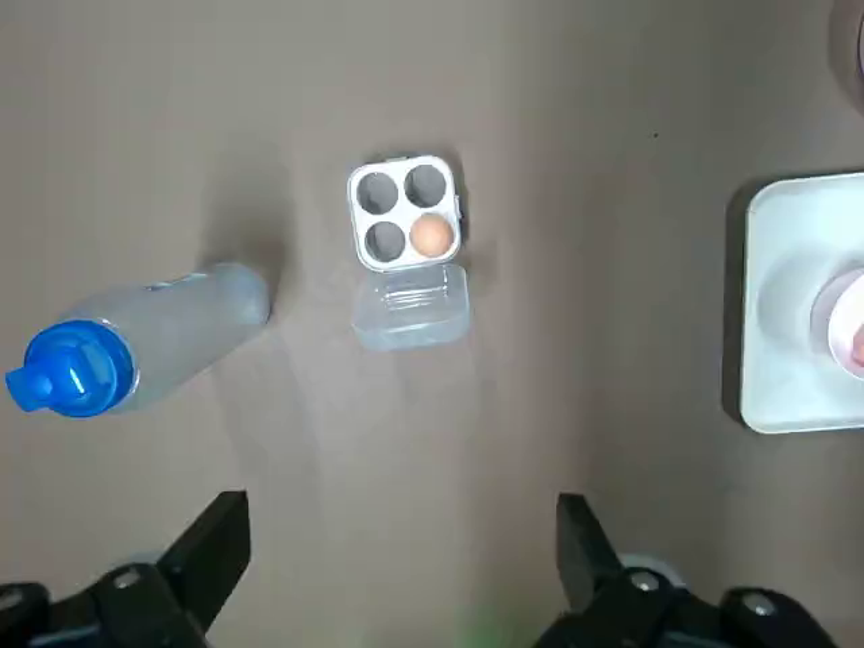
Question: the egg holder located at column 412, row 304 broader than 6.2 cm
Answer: yes

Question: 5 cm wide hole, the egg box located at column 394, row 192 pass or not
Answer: no

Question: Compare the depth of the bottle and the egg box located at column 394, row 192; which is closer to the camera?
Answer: bottle

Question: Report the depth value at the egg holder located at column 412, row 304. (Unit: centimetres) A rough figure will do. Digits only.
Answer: 53

